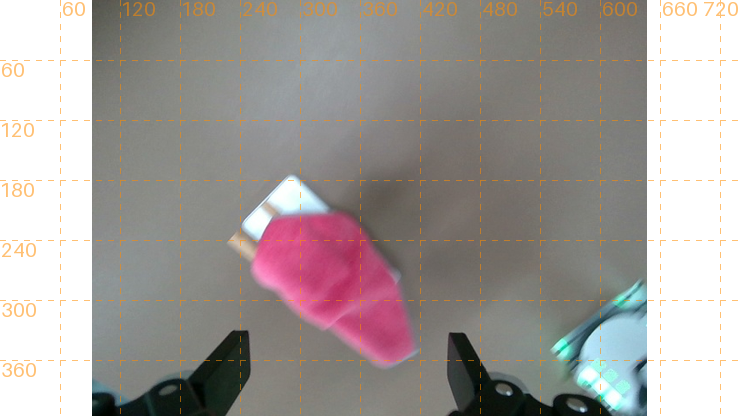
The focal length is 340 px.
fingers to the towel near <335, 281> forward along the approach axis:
23.7 cm.
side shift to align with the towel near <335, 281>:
Left: 3.3 cm.
